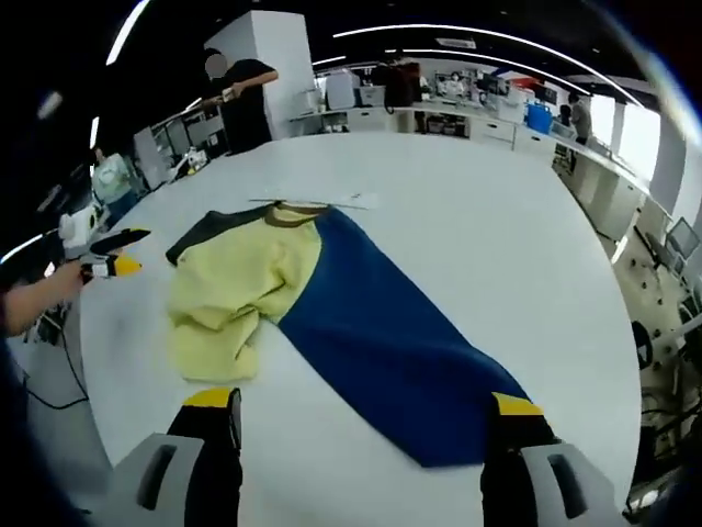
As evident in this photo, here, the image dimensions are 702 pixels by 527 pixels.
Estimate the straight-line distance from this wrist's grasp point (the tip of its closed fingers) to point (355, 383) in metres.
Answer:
0.047

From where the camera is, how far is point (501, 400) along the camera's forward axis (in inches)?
3.14

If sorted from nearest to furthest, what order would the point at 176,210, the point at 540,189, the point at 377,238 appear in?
1. the point at 377,238
2. the point at 540,189
3. the point at 176,210

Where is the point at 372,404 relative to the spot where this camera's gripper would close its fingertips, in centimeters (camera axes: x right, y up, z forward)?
(-0.1, -3.3, 2.7)

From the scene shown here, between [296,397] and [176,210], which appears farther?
[176,210]

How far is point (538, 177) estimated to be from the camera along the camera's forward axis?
42.4 centimetres

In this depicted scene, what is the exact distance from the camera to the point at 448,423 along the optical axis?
0.446 feet

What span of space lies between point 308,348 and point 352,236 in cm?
16.4

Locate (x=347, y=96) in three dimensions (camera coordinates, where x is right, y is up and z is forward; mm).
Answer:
(-114, 1844, 1726)

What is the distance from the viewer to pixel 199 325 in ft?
0.713

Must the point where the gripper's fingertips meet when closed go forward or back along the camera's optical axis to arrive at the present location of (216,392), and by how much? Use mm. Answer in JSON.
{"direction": "back", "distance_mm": 41}

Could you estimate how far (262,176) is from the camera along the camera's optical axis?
22.21 inches

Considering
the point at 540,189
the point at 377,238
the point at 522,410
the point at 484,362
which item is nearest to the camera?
the point at 522,410

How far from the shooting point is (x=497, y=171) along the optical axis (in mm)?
438

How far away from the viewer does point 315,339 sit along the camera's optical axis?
19.7 cm

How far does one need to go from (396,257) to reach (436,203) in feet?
0.492

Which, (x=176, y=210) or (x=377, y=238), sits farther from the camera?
(x=176, y=210)

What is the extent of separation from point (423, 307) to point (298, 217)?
0.838 ft

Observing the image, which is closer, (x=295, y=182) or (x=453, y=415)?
(x=453, y=415)

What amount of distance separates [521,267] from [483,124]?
191.9 cm

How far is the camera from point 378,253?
10.76 inches

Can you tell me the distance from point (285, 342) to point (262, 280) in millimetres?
80

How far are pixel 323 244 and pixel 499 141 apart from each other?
2.006m

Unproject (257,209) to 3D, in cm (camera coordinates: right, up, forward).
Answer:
(-20.2, 14.9, 41.4)

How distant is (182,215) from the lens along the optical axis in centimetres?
50.4

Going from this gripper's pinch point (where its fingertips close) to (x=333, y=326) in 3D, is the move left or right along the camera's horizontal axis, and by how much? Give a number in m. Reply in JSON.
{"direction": "left", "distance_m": 0.033}

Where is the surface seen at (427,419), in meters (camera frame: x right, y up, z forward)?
(0.049, -0.097, 0.141)
